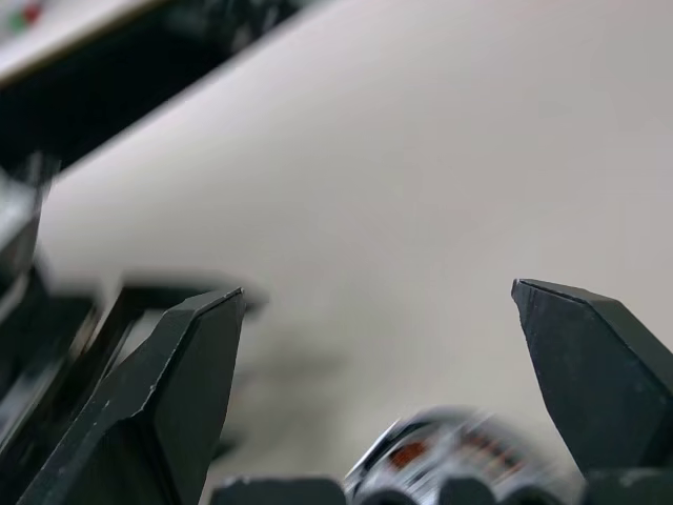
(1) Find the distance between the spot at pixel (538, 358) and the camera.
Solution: 93 mm
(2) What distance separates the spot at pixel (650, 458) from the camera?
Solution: 62 mm
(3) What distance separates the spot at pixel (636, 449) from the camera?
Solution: 64 mm
